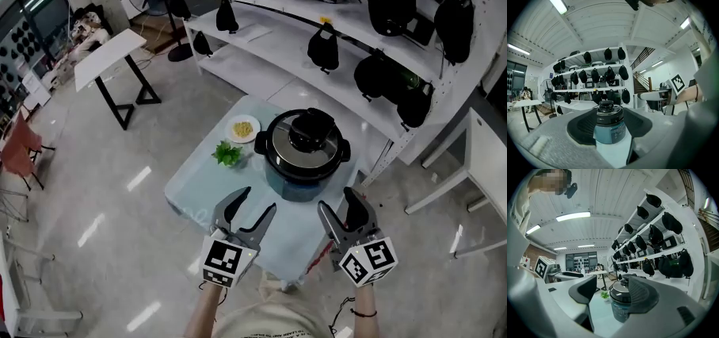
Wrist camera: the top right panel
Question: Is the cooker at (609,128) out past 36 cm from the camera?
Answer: No.

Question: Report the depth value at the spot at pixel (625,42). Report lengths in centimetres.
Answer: About 153.0 cm.

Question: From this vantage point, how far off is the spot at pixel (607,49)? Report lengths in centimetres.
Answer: About 87.3 cm.

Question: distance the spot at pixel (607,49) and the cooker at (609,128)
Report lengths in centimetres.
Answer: About 113.5 cm.

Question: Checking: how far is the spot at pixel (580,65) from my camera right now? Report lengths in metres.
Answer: About 1.486 m.

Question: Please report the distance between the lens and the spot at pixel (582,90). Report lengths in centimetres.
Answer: About 89.3 cm.

